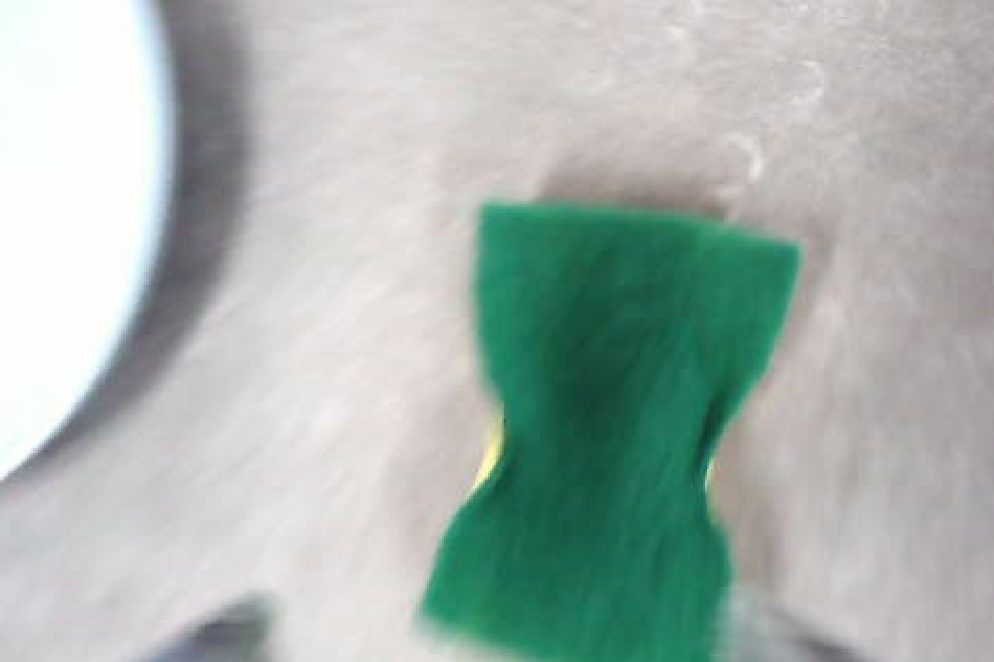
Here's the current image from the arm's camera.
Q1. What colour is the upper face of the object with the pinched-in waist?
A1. Green

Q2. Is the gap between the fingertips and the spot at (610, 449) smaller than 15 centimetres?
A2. Yes

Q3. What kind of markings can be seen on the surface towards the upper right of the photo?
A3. Pale, curved marks

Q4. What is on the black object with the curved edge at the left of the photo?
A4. That object is white, not black, and nothing is visible on it

